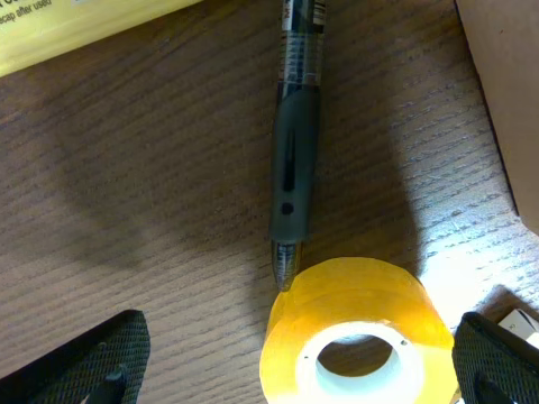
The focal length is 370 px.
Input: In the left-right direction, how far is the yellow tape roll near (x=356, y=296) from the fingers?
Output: right: 1.6 cm
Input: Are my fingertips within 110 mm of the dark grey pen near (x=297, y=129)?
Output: yes
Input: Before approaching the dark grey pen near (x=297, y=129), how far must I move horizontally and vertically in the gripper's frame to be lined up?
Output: right: 0.1 cm, then up: 4.8 cm
